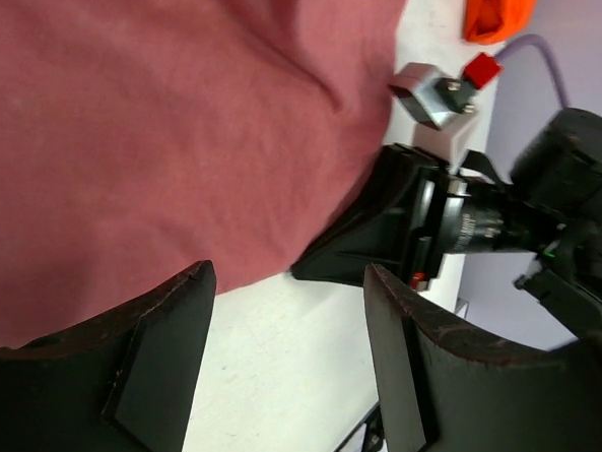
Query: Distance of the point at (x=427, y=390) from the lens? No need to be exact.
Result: about 7 cm
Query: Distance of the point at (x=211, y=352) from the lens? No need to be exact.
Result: about 26 cm
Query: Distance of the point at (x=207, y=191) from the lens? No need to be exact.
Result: about 21 cm
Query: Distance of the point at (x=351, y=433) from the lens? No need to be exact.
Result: about 50 cm
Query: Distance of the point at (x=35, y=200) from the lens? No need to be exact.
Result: about 15 cm
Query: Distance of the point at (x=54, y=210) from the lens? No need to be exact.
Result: about 16 cm
